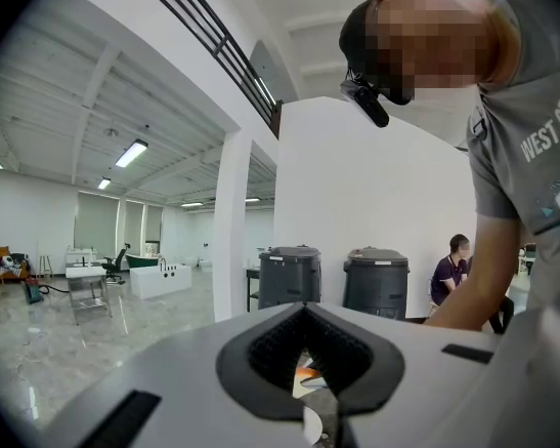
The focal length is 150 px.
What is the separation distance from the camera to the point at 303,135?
92.09 inches

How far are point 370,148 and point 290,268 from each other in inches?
80.28

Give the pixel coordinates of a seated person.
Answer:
(447, 275)

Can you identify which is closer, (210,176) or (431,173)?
(431,173)

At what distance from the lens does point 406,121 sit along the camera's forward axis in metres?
4.339

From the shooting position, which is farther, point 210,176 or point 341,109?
point 210,176

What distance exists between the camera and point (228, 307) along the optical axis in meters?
1.406

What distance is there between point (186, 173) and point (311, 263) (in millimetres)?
3596

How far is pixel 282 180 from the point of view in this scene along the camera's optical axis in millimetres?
2396

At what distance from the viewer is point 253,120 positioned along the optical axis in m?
1.768

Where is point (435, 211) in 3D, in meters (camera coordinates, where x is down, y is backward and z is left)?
(-0.190, -1.538, -2.147)

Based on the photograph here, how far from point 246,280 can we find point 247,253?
2.574 metres

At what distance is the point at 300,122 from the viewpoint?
238.7cm

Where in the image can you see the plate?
[314, 430]

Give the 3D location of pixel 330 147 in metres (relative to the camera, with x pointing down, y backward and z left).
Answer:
(-1.188, -2.156, -0.747)

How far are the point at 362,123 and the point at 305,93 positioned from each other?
133.43 inches

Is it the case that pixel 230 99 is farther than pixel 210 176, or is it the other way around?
pixel 210 176

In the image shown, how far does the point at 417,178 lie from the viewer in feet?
5.426

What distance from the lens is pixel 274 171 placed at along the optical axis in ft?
8.890
